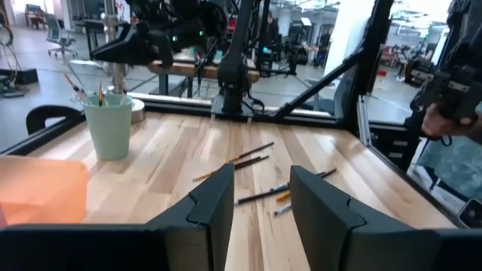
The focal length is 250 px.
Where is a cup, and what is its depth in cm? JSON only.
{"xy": [108, 119], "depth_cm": 41.6}
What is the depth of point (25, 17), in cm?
455.9
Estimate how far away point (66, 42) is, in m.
4.649
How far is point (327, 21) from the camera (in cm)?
410.5
